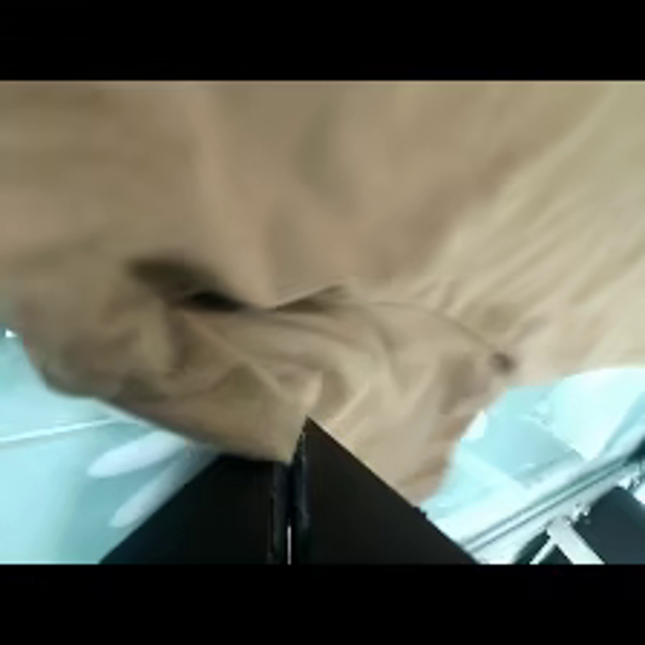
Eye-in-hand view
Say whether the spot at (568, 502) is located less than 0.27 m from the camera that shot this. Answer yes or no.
no
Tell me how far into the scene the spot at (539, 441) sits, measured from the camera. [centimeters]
approximately 47.0 cm
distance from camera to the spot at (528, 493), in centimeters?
approximately 54.2 cm
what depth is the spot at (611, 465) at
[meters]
approximately 0.695 m
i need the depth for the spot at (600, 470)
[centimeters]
approximately 67.5 cm
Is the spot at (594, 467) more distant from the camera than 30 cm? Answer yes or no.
yes
